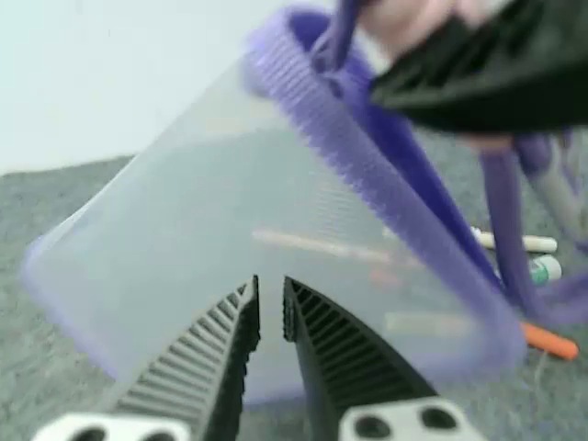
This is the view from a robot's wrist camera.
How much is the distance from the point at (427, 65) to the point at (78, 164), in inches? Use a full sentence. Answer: The segment joining the point at (427, 65) and the point at (78, 164) has a length of 18.9 inches.
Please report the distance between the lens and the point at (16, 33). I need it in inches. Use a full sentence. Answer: From the lens, the point at (16, 33) is about 14.6 inches away.
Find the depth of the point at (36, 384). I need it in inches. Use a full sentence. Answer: From the viewpoint of this photo, the point at (36, 384) is 10.2 inches away.
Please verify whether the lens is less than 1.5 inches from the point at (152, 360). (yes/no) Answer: No.
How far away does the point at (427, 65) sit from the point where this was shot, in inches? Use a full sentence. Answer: The distance between the lens and the point at (427, 65) is 2.2 inches.
